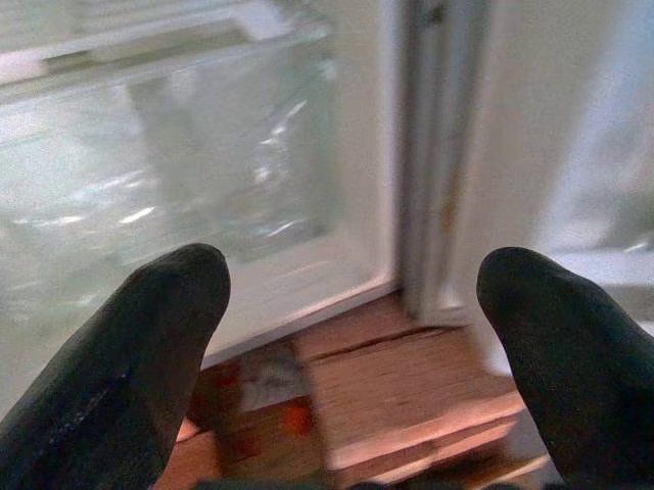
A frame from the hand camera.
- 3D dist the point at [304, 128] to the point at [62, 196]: 216 mm
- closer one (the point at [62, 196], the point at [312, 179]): the point at [62, 196]
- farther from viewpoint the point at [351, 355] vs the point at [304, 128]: the point at [351, 355]
